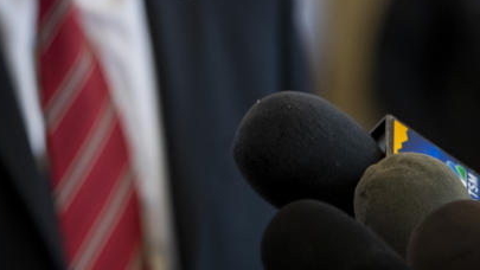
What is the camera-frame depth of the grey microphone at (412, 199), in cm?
293.3
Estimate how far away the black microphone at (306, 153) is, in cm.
298.6
